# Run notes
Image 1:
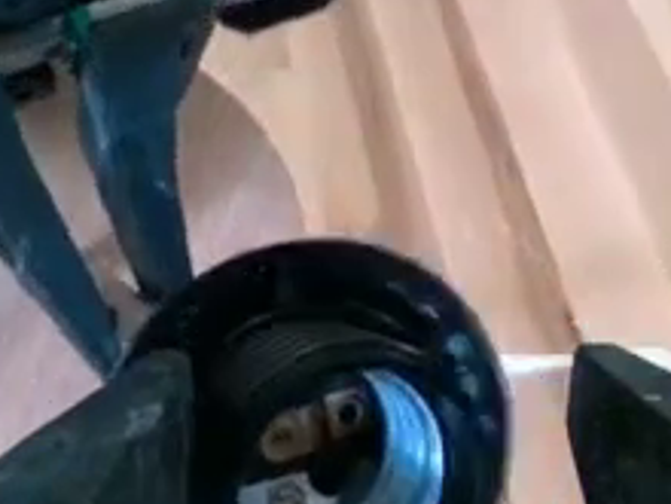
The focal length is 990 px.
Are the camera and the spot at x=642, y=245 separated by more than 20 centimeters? Yes.
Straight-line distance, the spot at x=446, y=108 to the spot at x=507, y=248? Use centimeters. ~8 centimeters.
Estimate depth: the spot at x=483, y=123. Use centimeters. ~44 centimeters.
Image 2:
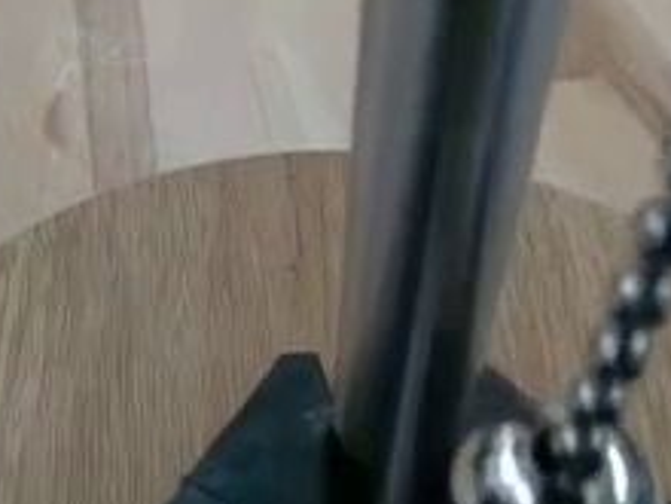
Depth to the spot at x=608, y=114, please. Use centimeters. ~22 centimeters.
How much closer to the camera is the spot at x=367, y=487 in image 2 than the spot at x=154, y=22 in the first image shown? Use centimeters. 12 centimeters.
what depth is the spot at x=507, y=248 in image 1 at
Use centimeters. ~40 centimeters.
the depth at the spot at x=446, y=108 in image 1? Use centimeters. ~45 centimeters.
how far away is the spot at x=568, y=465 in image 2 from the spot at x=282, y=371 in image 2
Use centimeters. ~3 centimeters.
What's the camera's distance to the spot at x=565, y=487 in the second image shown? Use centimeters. ~7 centimeters.
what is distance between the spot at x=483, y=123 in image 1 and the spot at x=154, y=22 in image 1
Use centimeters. ~26 centimeters.
